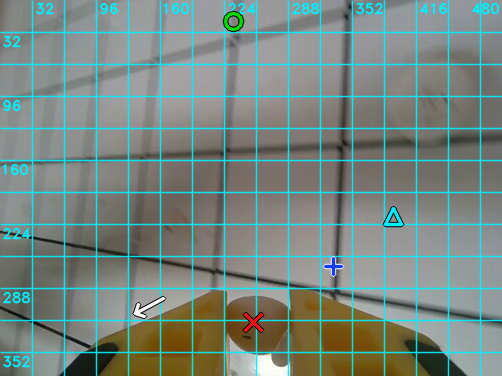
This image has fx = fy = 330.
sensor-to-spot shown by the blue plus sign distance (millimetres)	220
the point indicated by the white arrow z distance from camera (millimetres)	308
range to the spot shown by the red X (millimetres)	88
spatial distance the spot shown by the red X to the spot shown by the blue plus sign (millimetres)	143
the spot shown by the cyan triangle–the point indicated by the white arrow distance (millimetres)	246
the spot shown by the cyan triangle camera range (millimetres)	204
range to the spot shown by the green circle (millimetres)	291
